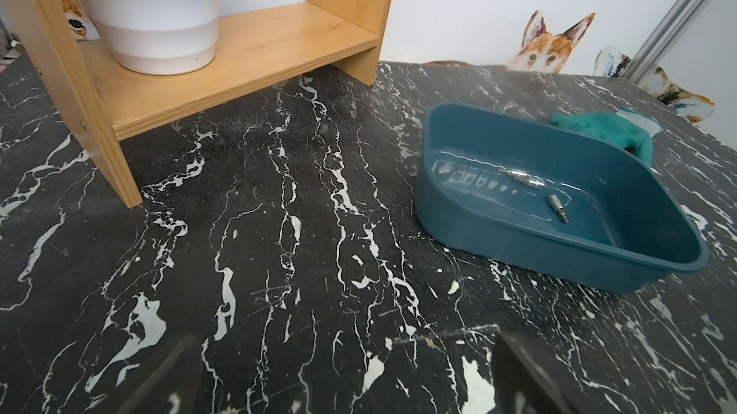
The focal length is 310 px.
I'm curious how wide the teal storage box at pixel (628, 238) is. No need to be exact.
approx. 0.24 meters
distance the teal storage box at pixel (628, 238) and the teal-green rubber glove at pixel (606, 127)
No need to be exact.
approx. 0.23 meters
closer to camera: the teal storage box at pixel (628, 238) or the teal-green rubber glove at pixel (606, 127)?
the teal storage box
